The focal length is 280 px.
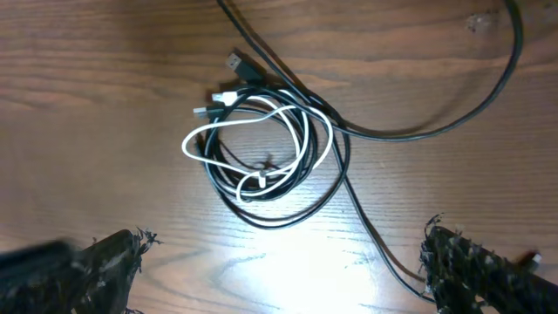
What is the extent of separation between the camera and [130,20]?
0.972 ft

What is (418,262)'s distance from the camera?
0.951 ft

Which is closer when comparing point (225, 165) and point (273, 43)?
point (273, 43)

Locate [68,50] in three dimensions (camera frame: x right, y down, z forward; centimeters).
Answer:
(-23.6, -12.0, 31.8)

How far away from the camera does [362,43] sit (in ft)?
0.843

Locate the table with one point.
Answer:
[87,87]

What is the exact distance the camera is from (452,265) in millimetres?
80

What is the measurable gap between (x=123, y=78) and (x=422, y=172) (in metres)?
0.329

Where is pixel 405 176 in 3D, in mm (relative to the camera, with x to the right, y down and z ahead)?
(126, 21, 274)

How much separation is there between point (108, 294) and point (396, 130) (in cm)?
25.5

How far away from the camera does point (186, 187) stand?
0.326m

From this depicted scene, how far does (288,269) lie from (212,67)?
0.237 metres

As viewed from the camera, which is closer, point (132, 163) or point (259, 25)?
point (259, 25)

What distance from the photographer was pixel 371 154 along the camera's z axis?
0.277 metres

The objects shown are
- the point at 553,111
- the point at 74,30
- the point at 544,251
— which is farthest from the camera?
the point at 74,30

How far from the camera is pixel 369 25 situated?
0.253m

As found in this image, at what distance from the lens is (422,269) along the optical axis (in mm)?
291

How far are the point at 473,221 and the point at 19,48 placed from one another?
0.532m
